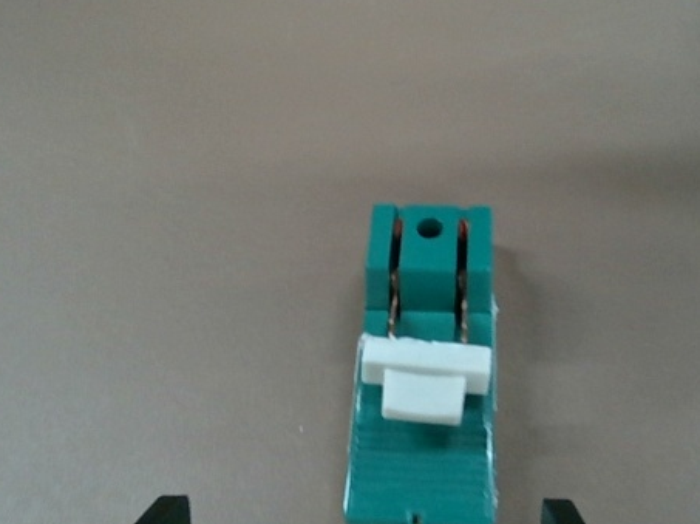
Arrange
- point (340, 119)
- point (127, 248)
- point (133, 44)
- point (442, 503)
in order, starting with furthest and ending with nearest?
point (133, 44) → point (340, 119) → point (127, 248) → point (442, 503)

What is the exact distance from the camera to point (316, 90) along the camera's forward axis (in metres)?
0.322

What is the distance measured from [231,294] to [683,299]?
0.181 meters

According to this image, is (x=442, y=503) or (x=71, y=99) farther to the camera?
(x=71, y=99)

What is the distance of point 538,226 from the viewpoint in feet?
0.826

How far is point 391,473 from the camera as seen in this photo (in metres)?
0.165

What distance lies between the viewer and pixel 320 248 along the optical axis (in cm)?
26.0

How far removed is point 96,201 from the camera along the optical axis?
29.3 cm

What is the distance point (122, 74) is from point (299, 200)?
0.145m

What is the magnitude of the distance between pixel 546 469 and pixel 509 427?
0.061 feet

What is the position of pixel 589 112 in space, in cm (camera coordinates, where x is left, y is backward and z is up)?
(-11.7, -28.9, 7.3)

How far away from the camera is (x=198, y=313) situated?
0.814 ft

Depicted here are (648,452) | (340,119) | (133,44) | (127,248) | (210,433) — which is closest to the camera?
(648,452)

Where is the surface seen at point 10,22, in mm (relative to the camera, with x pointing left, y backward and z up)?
(206, -393, 145)

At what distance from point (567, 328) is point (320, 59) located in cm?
20.3

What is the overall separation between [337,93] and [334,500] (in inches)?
8.13

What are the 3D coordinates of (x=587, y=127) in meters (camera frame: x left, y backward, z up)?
(-0.114, -0.283, 0.064)

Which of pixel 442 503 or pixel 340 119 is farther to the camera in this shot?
pixel 340 119

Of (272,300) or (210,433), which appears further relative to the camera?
(272,300)

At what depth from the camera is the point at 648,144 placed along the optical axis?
0.272 meters

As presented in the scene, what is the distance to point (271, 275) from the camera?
25.5 centimetres

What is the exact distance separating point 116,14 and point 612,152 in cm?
30.2

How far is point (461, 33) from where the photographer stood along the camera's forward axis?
13.26 inches
